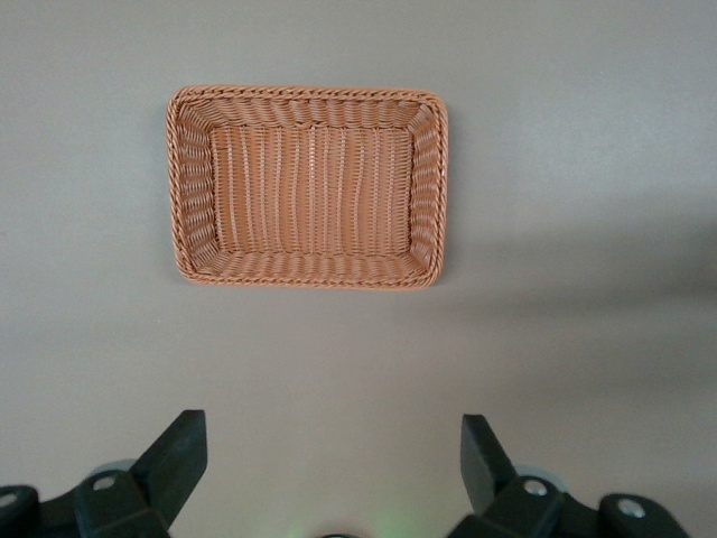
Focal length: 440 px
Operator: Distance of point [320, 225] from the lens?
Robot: 60.9 cm
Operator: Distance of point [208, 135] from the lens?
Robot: 58.7 cm
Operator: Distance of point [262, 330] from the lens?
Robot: 64.0 cm
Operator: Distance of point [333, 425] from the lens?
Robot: 66.7 cm
